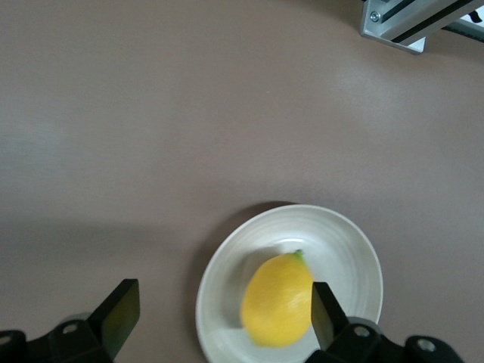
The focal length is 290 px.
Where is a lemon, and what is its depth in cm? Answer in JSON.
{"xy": [276, 302], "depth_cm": 24.1}
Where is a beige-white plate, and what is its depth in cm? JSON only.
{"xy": [340, 256], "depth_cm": 31.0}
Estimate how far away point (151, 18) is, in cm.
26.9
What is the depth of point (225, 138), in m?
0.290
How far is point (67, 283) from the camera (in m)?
0.262
